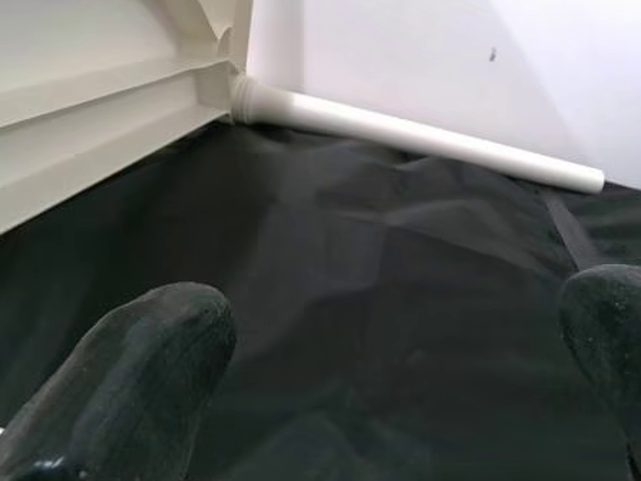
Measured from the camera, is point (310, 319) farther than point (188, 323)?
yes

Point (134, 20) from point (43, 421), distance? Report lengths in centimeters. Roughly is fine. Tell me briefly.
Close to 40 centimeters.

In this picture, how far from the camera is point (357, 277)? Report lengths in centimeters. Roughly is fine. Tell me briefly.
Maybe 29 centimeters.

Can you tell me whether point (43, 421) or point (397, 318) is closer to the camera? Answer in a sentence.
Point (43, 421) is nearer.

